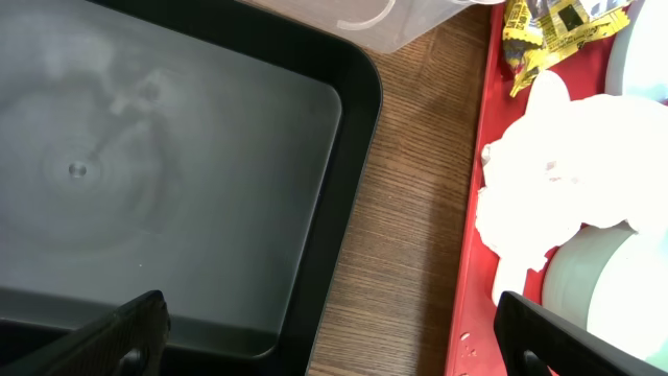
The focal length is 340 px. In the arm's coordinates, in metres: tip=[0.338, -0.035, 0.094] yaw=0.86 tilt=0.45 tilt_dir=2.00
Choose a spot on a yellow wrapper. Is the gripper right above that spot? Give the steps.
Yellow wrapper: pixel (539, 59)
Going straight down, the gripper lands at: (296, 237)
Gap right in the image ≈ 0.138 m
Gap up in the image ≈ 0.105 m
Image right, in the arm's axes = (cos(yaw), sin(yaw)) = (cos(0.86), sin(0.86)) = (0.652, 0.758)
Image up, in the arm's axes = (-sin(yaw), cos(yaw)) = (-0.758, 0.652)
Move = gap right * image right + gap up * image up = 0.138 * (0.652, 0.758) + 0.105 * (-0.758, 0.652) = (0.010, 0.173) m
Target = tip + move = (0.338, -0.035) + (0.010, 0.173) = (0.348, 0.138) m
Length of the move = sqrt(0.010^2 + 0.173^2) = 0.173 m
Lined up (within 0.02 m)? 0.173 >= 0.02, so no
